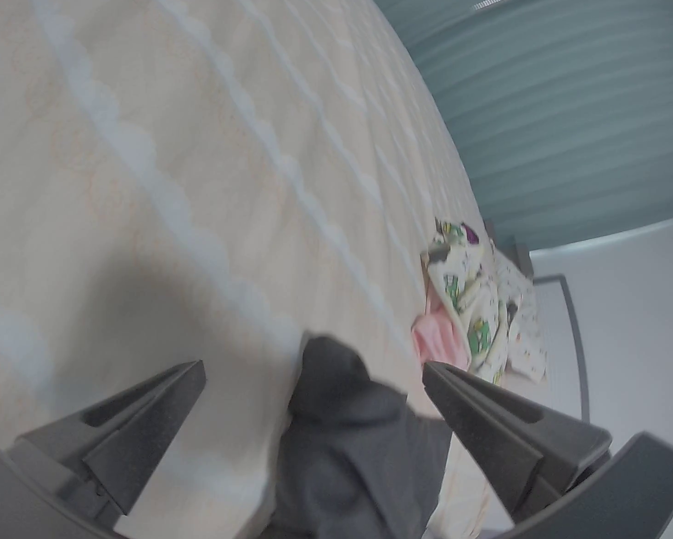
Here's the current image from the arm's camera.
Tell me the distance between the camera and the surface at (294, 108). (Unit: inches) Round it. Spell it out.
Six inches.
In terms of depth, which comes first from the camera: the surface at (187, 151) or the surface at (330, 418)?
The surface at (187, 151).
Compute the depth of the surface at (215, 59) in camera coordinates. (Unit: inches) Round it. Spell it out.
Four inches.
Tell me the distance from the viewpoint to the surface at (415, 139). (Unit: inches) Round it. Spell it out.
Fifteen inches.
